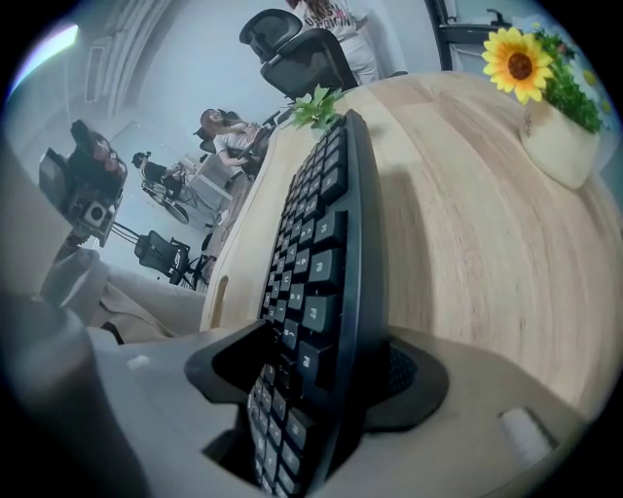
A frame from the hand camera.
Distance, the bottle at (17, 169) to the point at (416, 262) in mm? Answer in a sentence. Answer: This image doesn't seem to have a bottle in it.
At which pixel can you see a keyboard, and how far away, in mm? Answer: (311, 292), 97 mm
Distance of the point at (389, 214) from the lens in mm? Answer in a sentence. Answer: I'd say 134 mm.
